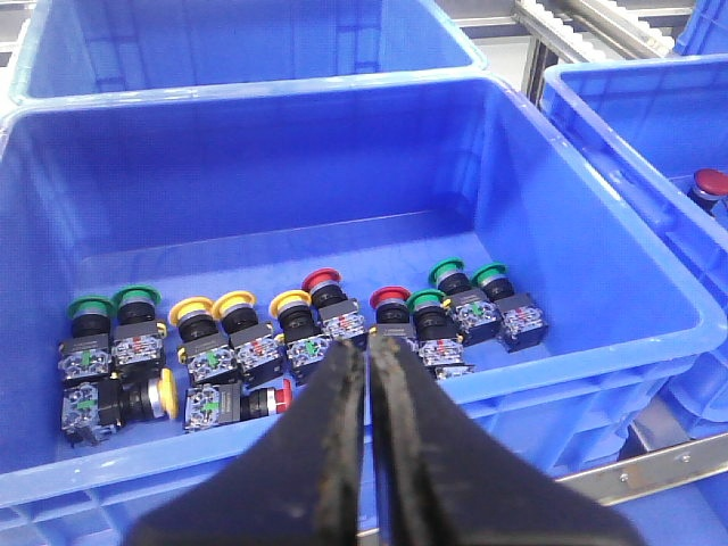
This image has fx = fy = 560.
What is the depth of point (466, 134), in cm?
56.2
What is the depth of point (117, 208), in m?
0.509
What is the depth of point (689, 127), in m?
0.640
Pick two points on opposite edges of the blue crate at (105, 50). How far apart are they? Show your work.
Actual size ≈ 42.4 cm
Opposite edges: (21, 51), (469, 41)
Size in the image = sqrt((469 - 21)^2 + (51 - 41)^2) = 448 px
